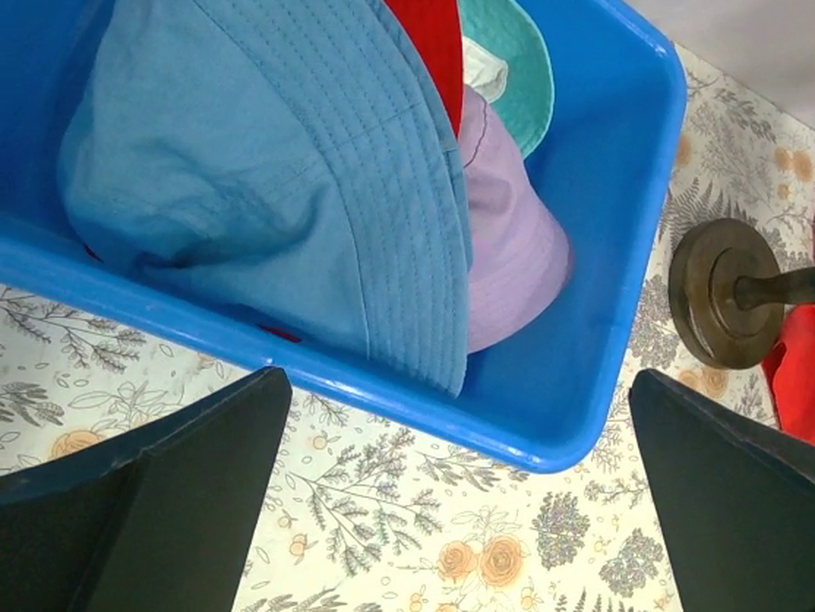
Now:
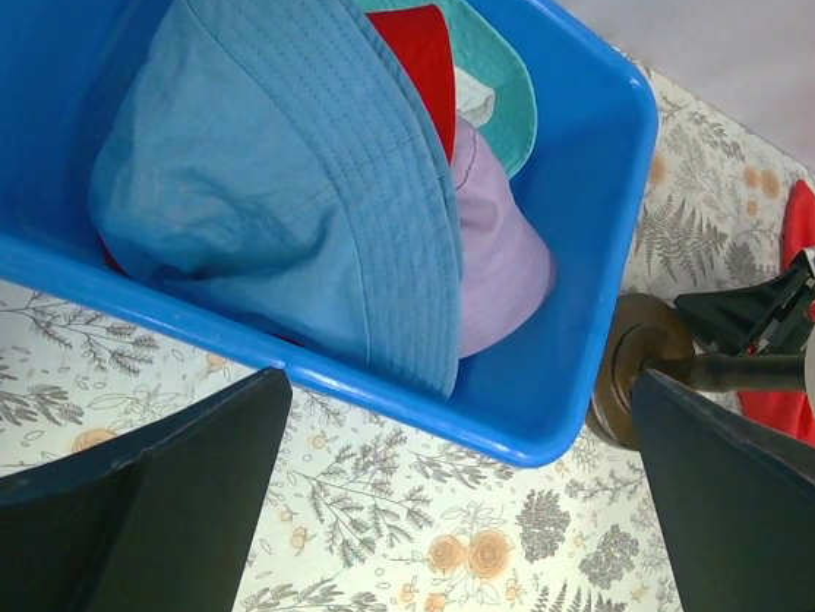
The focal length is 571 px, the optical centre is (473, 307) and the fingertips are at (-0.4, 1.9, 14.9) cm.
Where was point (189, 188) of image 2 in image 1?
[160, 163]
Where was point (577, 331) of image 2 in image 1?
[598, 324]
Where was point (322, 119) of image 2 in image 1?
[310, 83]
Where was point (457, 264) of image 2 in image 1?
[464, 249]
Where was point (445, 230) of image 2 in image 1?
[451, 211]
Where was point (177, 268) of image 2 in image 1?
[158, 256]
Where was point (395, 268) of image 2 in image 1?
[395, 254]
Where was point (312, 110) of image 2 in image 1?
[298, 73]
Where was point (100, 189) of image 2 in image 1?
[66, 168]
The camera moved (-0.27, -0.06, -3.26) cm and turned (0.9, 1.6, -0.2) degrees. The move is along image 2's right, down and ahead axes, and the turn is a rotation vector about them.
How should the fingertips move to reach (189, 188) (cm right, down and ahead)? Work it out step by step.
In image 1: (160, 163)
Lens distortion: small
Corrected for the turn = (160, 163) rotated by (-0.9, -1.6, 0.2) degrees = (141, 169)
Shift in x = 141 − 189 = -48 px
Pixels from centre = 141 − 473 = -332 px
Depth = (focal length × move right − pixels from centre × move ahead) / shift = (571 × (-0.27) − (-332) × (-3.26)) / (-48) = (-154.17 − 1082.32) / (-48) = -1236.49 / (-48) = 25.8 cm
Right of the camera ≈ -13.0 cm
Down from the camera ≈ -5.4 cm
From the fingertips = (right, down, depth) − fingertips = (-13.0, -5.4, 25.8) − (-0.4, 1.9, 14.9) = (-12.6, -7.3, 10.9) cm
Between the fingers? no
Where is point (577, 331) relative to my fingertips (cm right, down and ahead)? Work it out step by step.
In image 1: (598, 324)
Lens distortion: small
Corrected for the turn = (598, 324) rotated by (-0.9, -1.6, 0.2) degrees = (581, 333)
Shift in x = 581 − 577 = 4 px, too small to triangulate
Depth by eye ≈ 39.8 cm
Right of the camera = (x − centre x) × depth / focal length = (577 − 473) × 39.8 / 571 = 7.2 cm
Down from the camera = (y − centre y) × depth / focal length = (331 − 307) × 39.8 / 571 = 1.7 cm
From the fingertips = (right, down, depth) − fingertips = (7.2, 1.7, 39.8) − (-0.4, 1.9, 14.9) = (7.6, -0.2, 24.9) cm
Between the fingers? no
